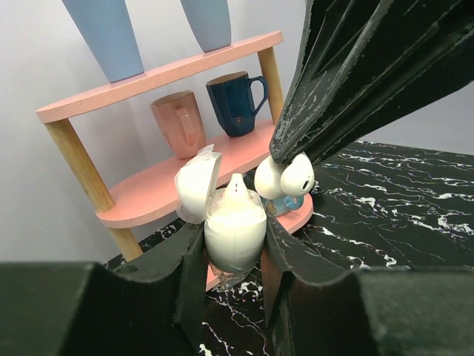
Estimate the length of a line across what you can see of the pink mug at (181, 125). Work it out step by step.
Physical span ≈ 7.5 cm
Edge pixels: (161, 132), (200, 119)
Span in pixels = sqrt((200 - 161)^2 + (132 - 119)^2) = 41 px
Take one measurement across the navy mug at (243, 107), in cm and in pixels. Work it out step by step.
Physical span ≈ 11.4 cm
Edge pixels: (232, 74), (252, 130)
Span in pixels = sqrt((252 - 232)^2 + (130 - 74)^2) = 59 px
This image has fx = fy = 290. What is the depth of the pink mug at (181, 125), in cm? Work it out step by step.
Distance from the camera = focal length * physical span / span in pixels = 290 * 7.5 / 41 = 53.0 cm
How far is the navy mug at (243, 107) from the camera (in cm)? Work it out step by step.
Distance from the camera = focal length * physical span / span in pixels = 290 * 11.4 / 59 = 56.0 cm
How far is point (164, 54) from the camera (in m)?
0.634
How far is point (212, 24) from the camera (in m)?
0.474
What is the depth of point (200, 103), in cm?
72.2
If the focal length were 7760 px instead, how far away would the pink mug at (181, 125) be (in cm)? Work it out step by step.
Distance from the camera = focal length * physical span / span in pixels = 7760 * 7.5 / 41 = 1419.5 cm
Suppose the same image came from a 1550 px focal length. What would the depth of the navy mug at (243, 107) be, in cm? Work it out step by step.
Distance from the camera = focal length * physical span / span in pixels = 1550 * 11.4 / 59 = 299.5 cm
